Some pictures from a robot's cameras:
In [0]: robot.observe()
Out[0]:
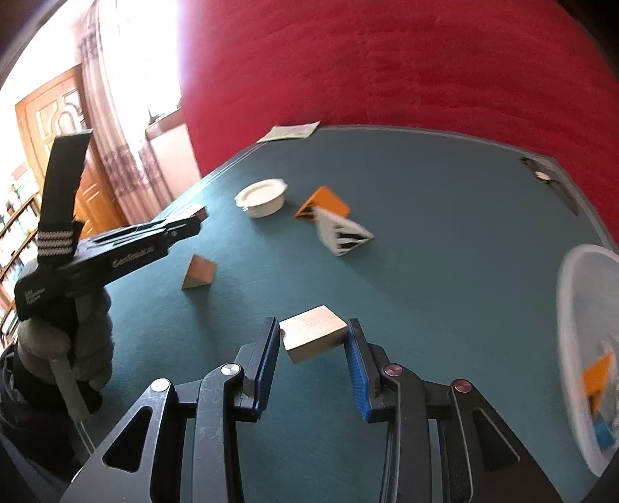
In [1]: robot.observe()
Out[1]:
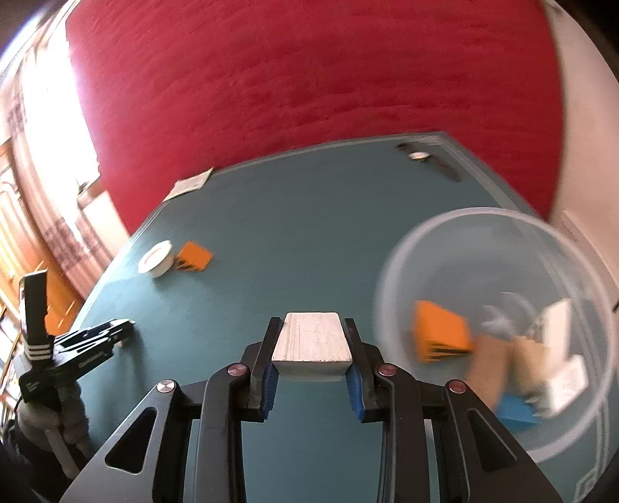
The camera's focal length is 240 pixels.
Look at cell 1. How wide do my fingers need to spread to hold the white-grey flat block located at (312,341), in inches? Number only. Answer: 1.3
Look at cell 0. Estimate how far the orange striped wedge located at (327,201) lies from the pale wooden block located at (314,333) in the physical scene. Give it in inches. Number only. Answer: 6.8
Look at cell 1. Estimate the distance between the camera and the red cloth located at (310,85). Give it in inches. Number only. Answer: 17.9
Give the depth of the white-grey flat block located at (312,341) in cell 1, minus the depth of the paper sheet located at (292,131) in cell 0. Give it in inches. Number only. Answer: -17.3
